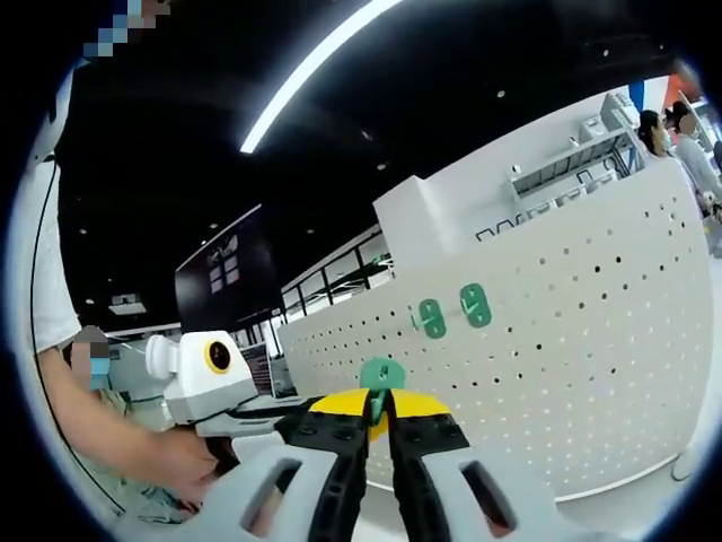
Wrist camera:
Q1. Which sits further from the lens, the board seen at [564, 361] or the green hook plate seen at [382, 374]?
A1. That's the board.

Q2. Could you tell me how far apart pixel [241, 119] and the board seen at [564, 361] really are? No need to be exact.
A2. Looks like 2.28 meters.

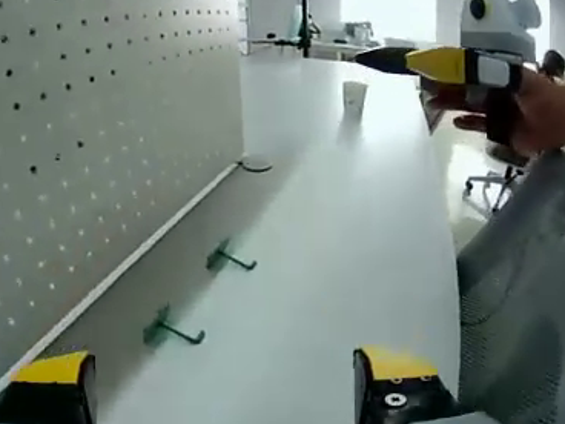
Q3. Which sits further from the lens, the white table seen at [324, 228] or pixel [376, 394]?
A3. That's the white table seen at [324, 228].

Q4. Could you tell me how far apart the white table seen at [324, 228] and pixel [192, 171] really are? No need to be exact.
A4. Looks like 0.19 meters.

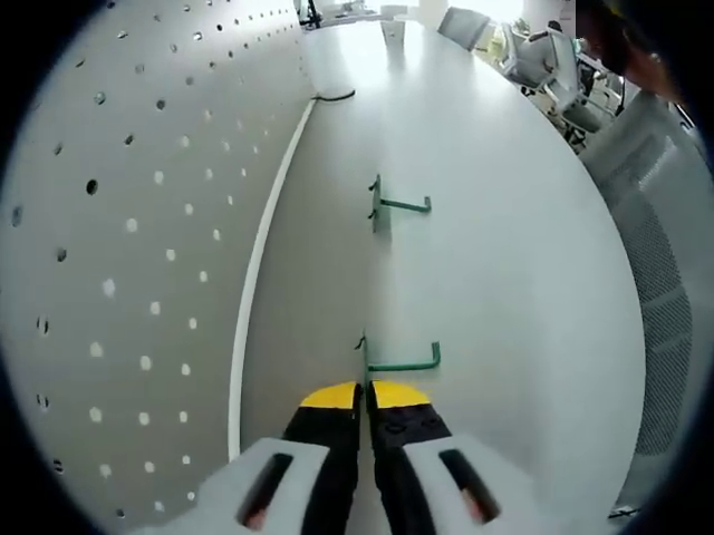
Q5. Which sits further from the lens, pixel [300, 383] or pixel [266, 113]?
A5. That's pixel [266, 113].

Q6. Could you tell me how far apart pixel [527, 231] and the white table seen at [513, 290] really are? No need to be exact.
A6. Looks like 0.05 meters.

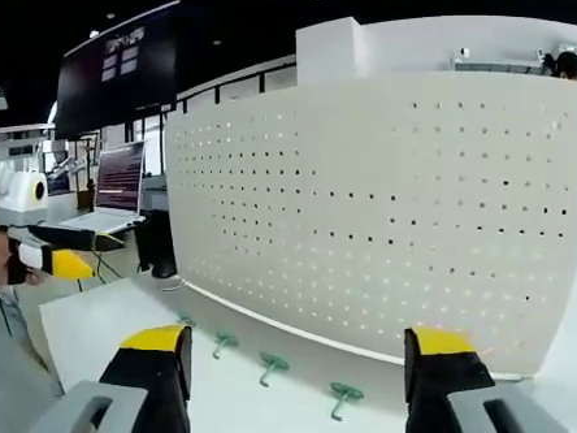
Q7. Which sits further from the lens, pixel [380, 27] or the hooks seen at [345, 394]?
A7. That's pixel [380, 27].

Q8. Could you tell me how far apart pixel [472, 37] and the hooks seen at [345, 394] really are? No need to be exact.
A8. Looks like 3.02 meters.

